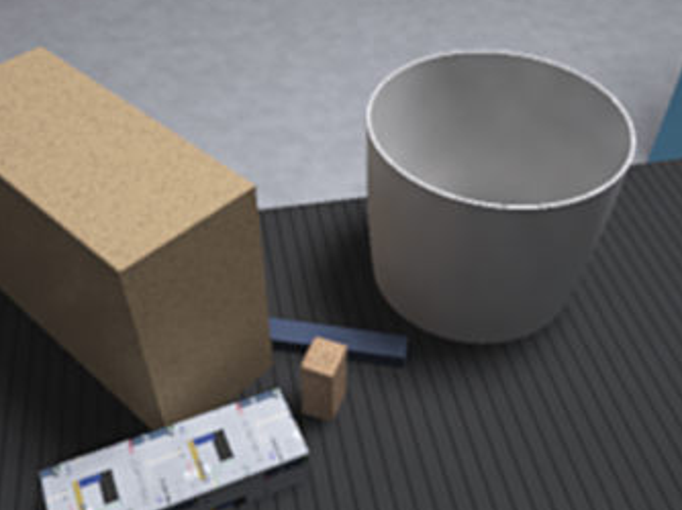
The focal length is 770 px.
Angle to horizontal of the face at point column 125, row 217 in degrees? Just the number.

0

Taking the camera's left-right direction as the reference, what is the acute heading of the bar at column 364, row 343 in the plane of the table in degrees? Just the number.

10

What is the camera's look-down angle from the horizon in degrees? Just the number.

45

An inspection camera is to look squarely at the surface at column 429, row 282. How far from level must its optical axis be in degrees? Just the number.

5

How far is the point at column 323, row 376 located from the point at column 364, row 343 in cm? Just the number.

7.4

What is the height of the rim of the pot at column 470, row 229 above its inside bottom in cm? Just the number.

14.4

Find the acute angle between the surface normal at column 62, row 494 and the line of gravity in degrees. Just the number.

0

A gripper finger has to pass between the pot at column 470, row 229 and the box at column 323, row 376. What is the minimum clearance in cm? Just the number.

7.7

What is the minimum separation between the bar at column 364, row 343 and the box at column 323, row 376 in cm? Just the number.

2.4

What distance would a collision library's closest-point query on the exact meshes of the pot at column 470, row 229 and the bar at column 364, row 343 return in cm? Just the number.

2.2

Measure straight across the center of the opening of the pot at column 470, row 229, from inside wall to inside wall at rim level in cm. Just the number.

18.1

